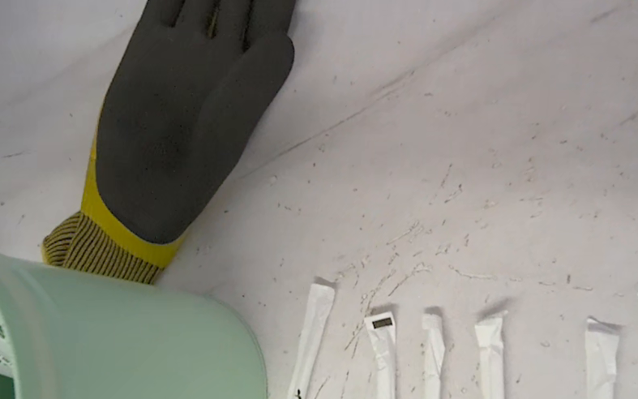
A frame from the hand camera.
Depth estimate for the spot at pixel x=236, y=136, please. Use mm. 304 mm
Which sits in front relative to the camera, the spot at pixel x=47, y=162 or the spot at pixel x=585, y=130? the spot at pixel x=585, y=130
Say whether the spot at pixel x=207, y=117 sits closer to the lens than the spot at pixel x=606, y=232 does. no
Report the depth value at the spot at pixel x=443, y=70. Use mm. 303 mm
